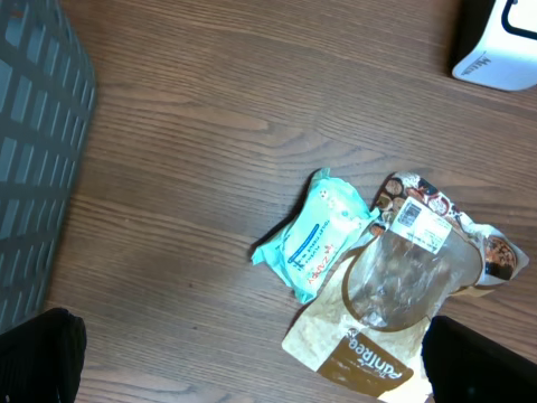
<question>sideways move needed to align with the teal packet? Answer in a sentence.</question>
<answer>With respect to the gripper tips, the lateral displacement of the teal packet is 2.0 inches to the right.</answer>
<question>Compute the distance along the gripper's forward axis from the finger tips to the white barcode label. Answer in a sentence.</question>
<answer>The gripper's remaining advance to be level with the white barcode label is 9.7 inches.</answer>
<question>which way to nudge the arm for the white barcode label, left or right
Answer in a sentence.</question>
<answer>To reach the white barcode label, the hand has to go right.</answer>
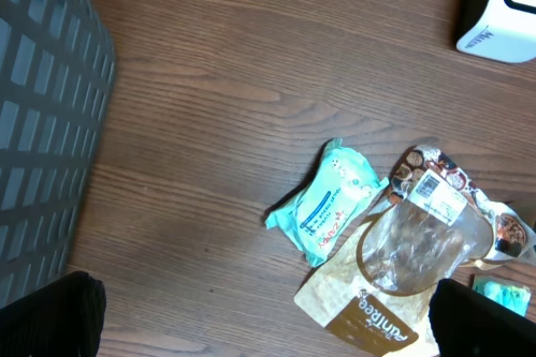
<question>sideways move needed to align with the teal packet located at (312, 218)? Answer in a sentence.</question>
<answer>With respect to the gripper tips, the lateral displacement of the teal packet located at (312, 218) is 1.9 inches to the right.</answer>
<question>Compute the distance along the gripper's forward axis from the finger tips to the teal packet located at (312, 218). Answer in a sentence.</question>
<answer>The gripper's remaining advance to be level with the teal packet located at (312, 218) is 8.9 inches.</answer>
<question>which way to nudge the arm for the white printed label located at (433, 195), left or right
Answer in a sentence.</question>
<answer>To reach the white printed label located at (433, 195), the hand has to go right.</answer>
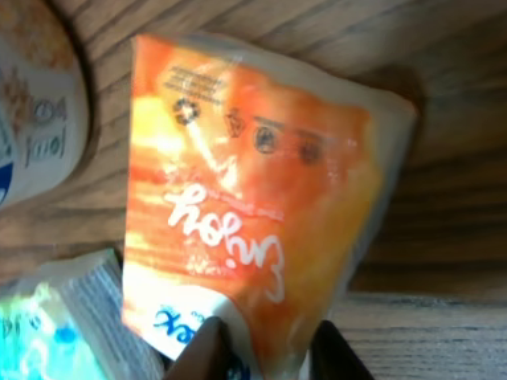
<question>sideways move needed to align with the teal packet located at (77, 370)? Answer in a sentence.</question>
<answer>With respect to the gripper tips, the lateral displacement of the teal packet located at (77, 370) is 2.4 inches to the left.</answer>
<question>Compute the distance along the gripper's forward axis from the finger tips to the teal packet located at (77, 370). Answer in a sentence.</question>
<answer>The gripper's remaining advance to be level with the teal packet located at (77, 370) is 0.8 inches.</answer>
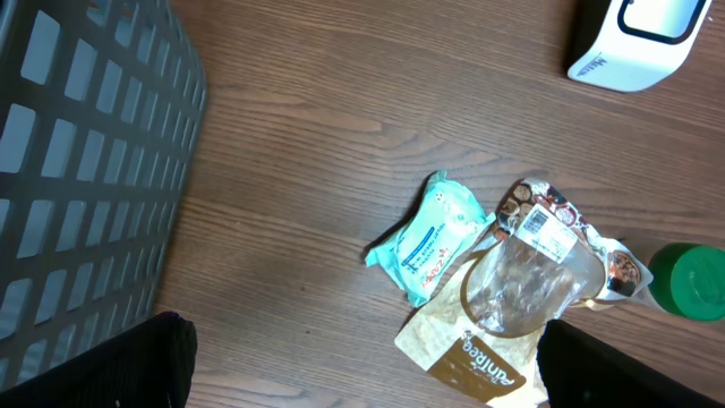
<question>sideways move needed to align with the teal packet? Answer in a sentence.</question>
<answer>With respect to the gripper tips, the lateral displacement of the teal packet is 1.9 inches to the right.</answer>
<question>Compute the distance along the gripper's forward axis from the finger tips to the teal packet. Answer in a sentence.</question>
<answer>The gripper's remaining advance to be level with the teal packet is 8.9 inches.</answer>
